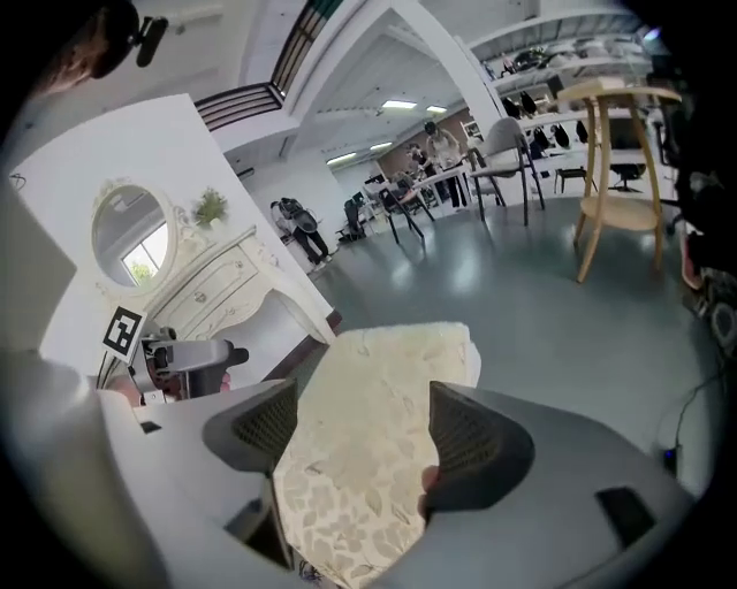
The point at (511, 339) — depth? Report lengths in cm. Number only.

54.1

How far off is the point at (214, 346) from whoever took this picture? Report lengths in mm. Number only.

151

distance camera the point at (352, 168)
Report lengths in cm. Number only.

521.5

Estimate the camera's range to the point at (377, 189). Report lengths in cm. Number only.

176.9

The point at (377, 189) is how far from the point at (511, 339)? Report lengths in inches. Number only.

74.3

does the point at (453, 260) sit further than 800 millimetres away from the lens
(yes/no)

Yes.

